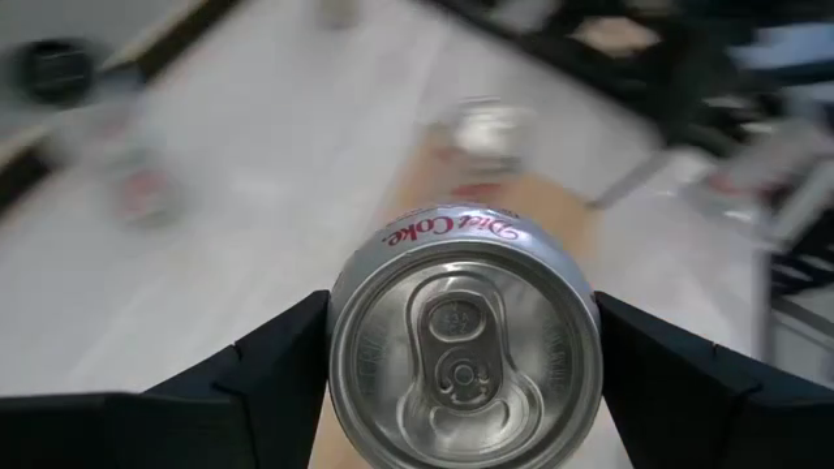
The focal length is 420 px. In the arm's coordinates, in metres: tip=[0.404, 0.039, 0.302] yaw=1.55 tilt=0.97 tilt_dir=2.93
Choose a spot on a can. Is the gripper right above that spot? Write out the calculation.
Can: at (464, 317)
Spot straight below the gripper: (459, 311)
Gap right in the picture ~ -0.006 m
Gap up in the picture ~ -0.009 m
Picture right, in the arm's axes = (cos(yaw), sin(yaw)) = (cos(1.55), sin(1.55)) = (0.021, 1.000)
Picture up, in the arm's axes = (-sin(yaw), cos(yaw)) = (-1.000, 0.021)
Move = gap right * picture right + gap up * picture up = -0.006 * (0.021, 1.000) + (-0.009) * (-1.000, 0.021) = (0.009, -0.006) m
Target = tip + move = (0.404, 0.039) + (0.009, -0.006) = (0.413, 0.033) m
Distance to move = sqrt(0.009**2 + (-0.006)**2) = 0.011 m
Lined up (within 0.02 m)? 0.011 < 0.02, so yes
